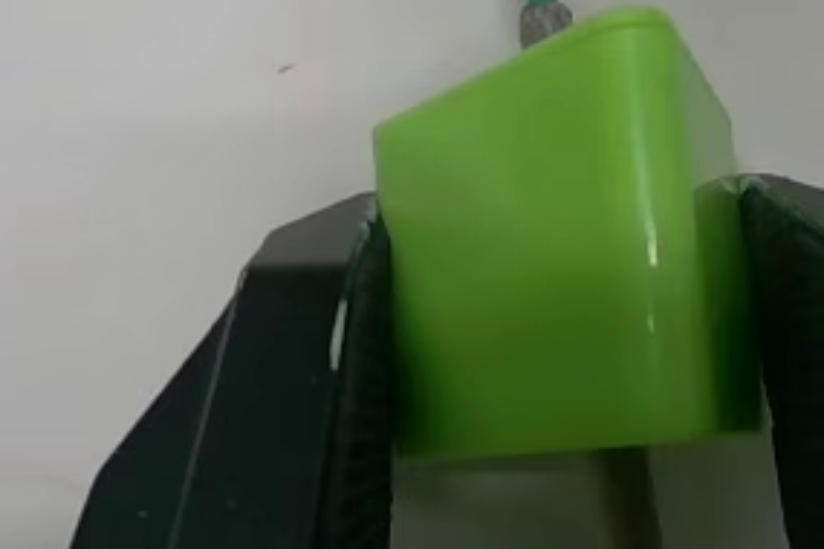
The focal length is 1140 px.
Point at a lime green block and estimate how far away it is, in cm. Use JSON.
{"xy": [553, 241], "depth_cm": 8.0}
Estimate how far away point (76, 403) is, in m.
0.094
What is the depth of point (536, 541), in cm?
9.0
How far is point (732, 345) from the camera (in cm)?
8.2
